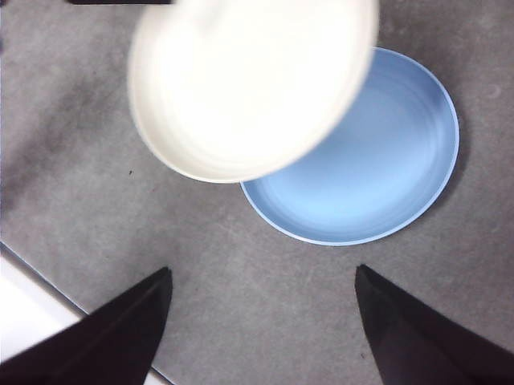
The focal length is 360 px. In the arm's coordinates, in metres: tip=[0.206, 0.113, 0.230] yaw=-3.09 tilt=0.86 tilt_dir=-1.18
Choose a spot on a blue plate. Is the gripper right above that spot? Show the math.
Blue plate: pixel (384, 164)
Going straight down, the gripper lands at: (351, 325)
Error right in the image ≈ 0.043 m
Error up in the image ≈ 0.136 m
Image right, in the arm's axes = (cos(yaw), sin(yaw)) = (cos(-3.09), sin(-3.09)) = (-0.999, -0.052)
Image up, in the arm's axes = (-sin(yaw), cos(yaw)) = (0.052, -0.999)
Move = error right · image right + error up · image up = 0.043 · (-0.999, -0.052) + 0.136 · (0.052, -0.999) = (-0.036, -0.138) m
Goal = tip + move = (0.206, 0.113) + (-0.036, -0.138) = (0.170, -0.025) m
Distance to move = √((-0.036)² + (-0.138)²) = 0.143 m
Lined up (within 0.02 m)? 0.143 ≥ 0.02, so no
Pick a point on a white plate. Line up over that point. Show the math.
White plate: pixel (242, 83)
Going straight down, the gripper lands at: (351, 325)
Error right in the image ≈ -0.052 m
Error up in the image ≈ 0.166 m
Image right, in the arm's axes = (cos(yaw), sin(yaw)) = (cos(-3.09), sin(-3.09)) = (-0.999, -0.052)
Image up, in the arm's axes = (-sin(yaw), cos(yaw)) = (0.052, -0.999)
Move = error right · image right + error up · image up = -0.052 · (-0.999, -0.052) + 0.166 · (0.052, -0.999) = (0.061, -0.163) m
Goal = tip + move = (0.206, 0.113) + (0.061, -0.163) = (0.267, -0.050) m
Distance to move = √(0.061² + (-0.163)²) = 0.174 m
Already lined up (within 0.02 m)? 0.174 ≥ 0.02, so no
